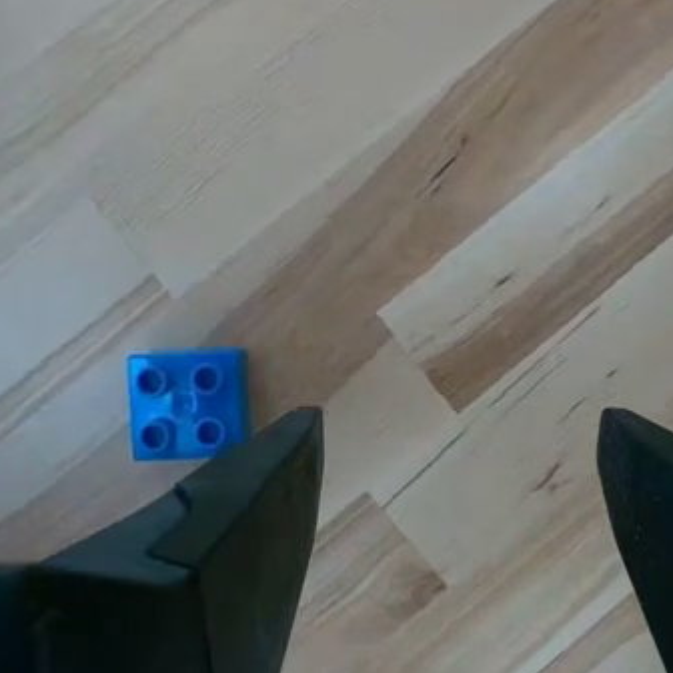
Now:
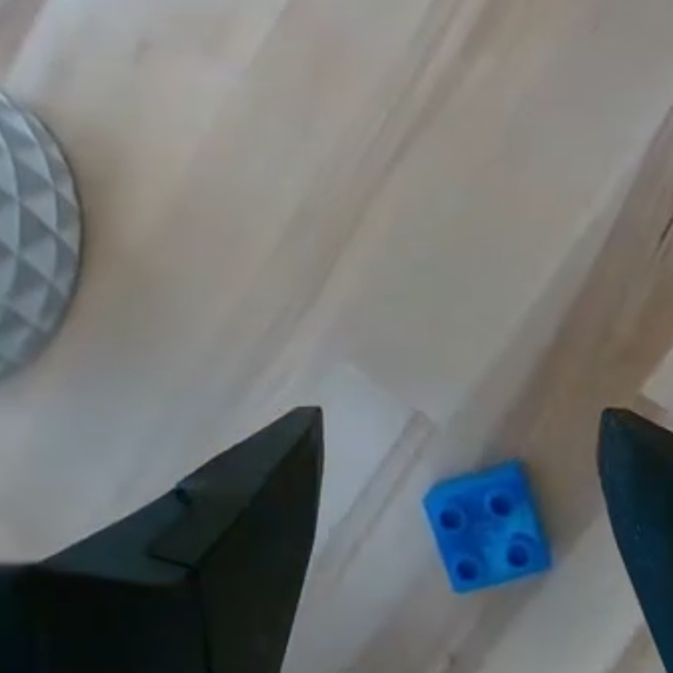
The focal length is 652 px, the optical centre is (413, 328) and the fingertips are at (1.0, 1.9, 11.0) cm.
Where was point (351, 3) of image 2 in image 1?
out of view
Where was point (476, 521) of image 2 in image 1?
[174, 389]
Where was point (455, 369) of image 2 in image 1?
[207, 242]
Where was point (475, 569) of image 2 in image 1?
[161, 438]
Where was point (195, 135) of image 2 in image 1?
out of view
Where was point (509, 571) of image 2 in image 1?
[196, 446]
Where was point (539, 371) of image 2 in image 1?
[289, 267]
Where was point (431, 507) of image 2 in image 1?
[133, 367]
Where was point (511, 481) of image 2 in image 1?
[228, 363]
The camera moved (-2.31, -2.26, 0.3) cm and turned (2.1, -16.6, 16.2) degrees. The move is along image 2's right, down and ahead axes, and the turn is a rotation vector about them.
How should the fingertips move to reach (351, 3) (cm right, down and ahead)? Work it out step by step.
Match in image 1: out of view, so can't triangulate
Depth by eye ≈ 22.2 cm
Right of the camera = (x − centre x) × depth ÷ focal length = (351 − 413) × 22.2 ÷ 652 = -2.1 cm
Down from the camera = (y − centre y) × depth ÷ focal length = (3 − 328) × 22.2 ÷ 652 = -11.1 cm
Offset = (right, down, depth) − fingertips = (-2.1, -11.1, 22.2) − (1.0, 1.9, 11.0) = (-3.1, -13.0, 11.2) cm
Would the fingertips close on that exact spot? no
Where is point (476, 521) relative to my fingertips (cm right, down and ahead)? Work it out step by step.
Match in image 1: (174, 389)
Lens distortion: small
Without the rotation = (174, 389) rotated by (-2.1, 16.6, -16.2) degrees = (398, 444)
Disparity in x = 398 − 476 = -78 px
Pixels from centre = 398 − 413 = -15 px
Depth = (focal length × move right − pixels from centre × move ahead) ÷ disparity = (652 × (-2.31) − (-15) × 0.3) ÷ (-78) = (-1506.12 − (-4.5)) ÷ (-78) = -1501.62 ÷ (-78) = 19.3 cm
Right of the camera = (x − centre x) × depth ÷ focal length = (476 − 413) × 19.3 ÷ 652 = 1.9 cm
Down from the camera = (y − centre y) × depth ÷ focal length = (521 − 328) × 19.3 ÷ 652 = 5.7 cm
Offset = (right, down, depth) − fingertips = (1.9, 5.7, 19.3) − (1.0, 1.9, 11.0) = (0.9, 3.8, 8.3) cm
Would the fingertips close on that exact spot? no
